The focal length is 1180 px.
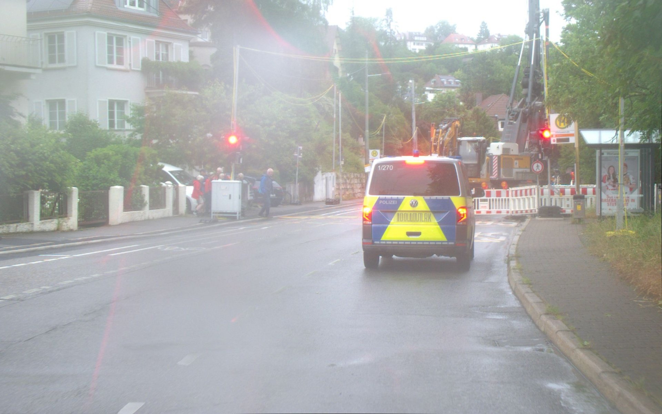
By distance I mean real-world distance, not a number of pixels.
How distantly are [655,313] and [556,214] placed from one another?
88.3 feet

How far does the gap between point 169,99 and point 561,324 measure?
157ft

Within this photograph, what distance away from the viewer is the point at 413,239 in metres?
19.6

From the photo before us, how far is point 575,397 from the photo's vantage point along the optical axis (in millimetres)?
8431

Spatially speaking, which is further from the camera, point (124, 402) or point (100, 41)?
point (100, 41)

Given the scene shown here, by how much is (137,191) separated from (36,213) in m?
7.33

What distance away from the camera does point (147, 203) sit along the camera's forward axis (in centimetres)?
3760

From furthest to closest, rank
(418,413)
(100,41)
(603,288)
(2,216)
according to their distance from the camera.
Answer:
1. (100,41)
2. (2,216)
3. (603,288)
4. (418,413)

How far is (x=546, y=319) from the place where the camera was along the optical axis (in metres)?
12.5

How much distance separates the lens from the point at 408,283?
1767cm

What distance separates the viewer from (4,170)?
27.6m

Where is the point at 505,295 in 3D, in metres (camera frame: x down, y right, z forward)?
(1.24, 2.40, 16.04)

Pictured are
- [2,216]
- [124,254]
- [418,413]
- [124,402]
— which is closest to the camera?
[418,413]

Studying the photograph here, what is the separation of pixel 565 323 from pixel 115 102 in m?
44.4

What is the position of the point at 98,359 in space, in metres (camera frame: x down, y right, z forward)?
(1.34, -1.98, 10.15)

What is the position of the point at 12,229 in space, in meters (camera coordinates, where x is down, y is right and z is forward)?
(0.63, -7.55, 28.18)

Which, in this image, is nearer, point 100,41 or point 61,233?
point 61,233

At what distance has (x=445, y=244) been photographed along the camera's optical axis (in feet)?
64.1

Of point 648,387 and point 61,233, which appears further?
point 61,233

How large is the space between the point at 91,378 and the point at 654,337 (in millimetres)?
4984

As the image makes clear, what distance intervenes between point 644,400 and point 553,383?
61.6 inches

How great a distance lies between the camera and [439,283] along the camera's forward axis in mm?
17679

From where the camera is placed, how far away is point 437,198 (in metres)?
19.5
